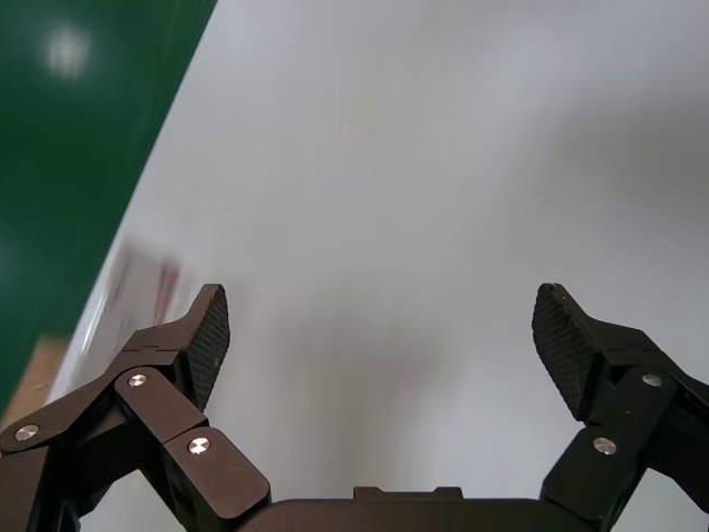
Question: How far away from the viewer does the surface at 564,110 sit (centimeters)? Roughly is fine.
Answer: 47 cm

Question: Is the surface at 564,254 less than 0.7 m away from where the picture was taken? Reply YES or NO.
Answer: YES

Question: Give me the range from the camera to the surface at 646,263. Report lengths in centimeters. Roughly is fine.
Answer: 44 cm

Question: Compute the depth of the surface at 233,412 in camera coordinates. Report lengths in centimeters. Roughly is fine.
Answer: 42 cm

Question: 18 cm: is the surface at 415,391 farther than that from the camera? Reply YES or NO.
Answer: YES

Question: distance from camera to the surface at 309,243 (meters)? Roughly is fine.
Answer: 0.45 m

